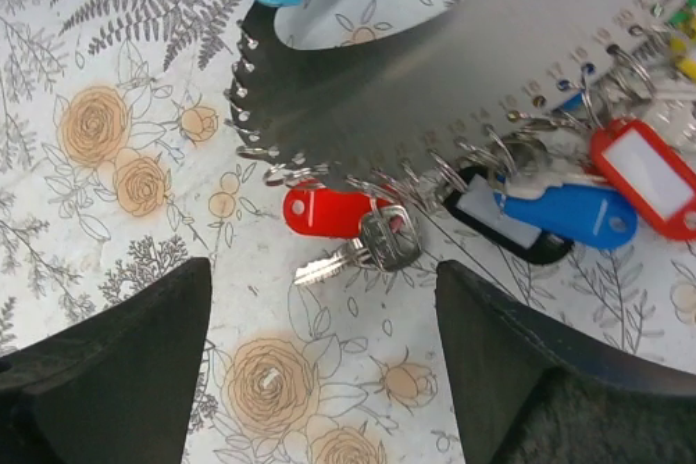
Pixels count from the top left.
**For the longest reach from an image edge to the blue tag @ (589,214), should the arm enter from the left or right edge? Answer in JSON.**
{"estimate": "left"}

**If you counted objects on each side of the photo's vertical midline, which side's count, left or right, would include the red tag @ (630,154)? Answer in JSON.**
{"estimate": "right"}

